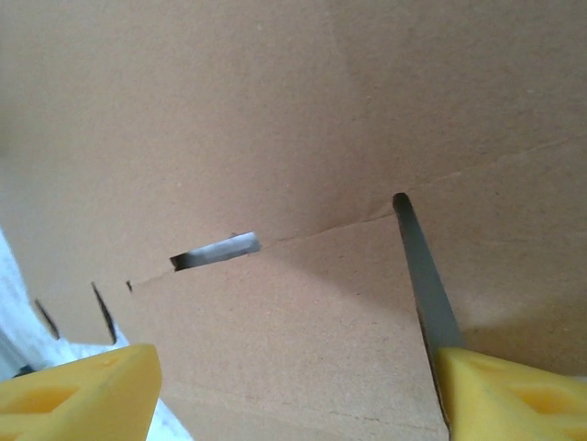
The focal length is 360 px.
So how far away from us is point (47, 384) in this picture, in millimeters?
71
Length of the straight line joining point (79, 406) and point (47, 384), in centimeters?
1.5
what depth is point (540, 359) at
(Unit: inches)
3.2
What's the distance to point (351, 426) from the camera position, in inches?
4.9
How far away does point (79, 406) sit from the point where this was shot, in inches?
2.4
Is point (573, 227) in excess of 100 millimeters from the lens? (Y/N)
N
